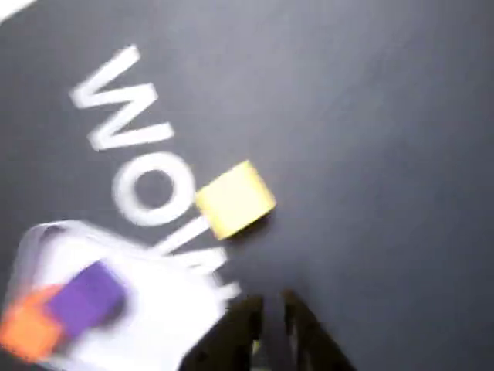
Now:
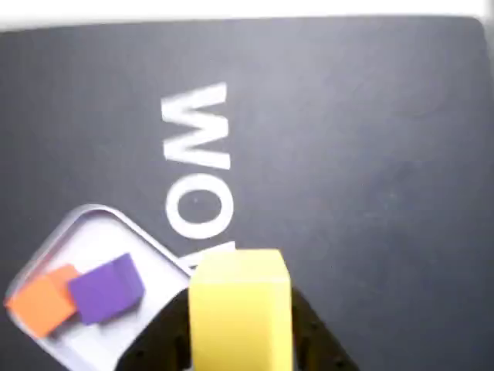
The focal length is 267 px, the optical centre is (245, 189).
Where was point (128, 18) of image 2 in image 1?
out of view
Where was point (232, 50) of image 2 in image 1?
out of view
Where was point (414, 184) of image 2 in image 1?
[433, 31]
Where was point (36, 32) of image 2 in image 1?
out of view
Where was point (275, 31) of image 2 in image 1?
out of view
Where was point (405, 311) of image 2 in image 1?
[454, 202]
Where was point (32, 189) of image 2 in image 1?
out of view
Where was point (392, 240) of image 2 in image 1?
[418, 117]
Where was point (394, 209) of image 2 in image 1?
[411, 75]
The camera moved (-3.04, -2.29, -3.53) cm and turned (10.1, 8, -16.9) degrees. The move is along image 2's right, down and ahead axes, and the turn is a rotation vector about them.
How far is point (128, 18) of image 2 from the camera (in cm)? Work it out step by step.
In image 1: out of view, so can't triangulate
Depth by eye ~ 18.7 cm
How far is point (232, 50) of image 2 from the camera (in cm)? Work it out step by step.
In image 1: out of view, so can't triangulate
Depth by eye ~ 18.3 cm
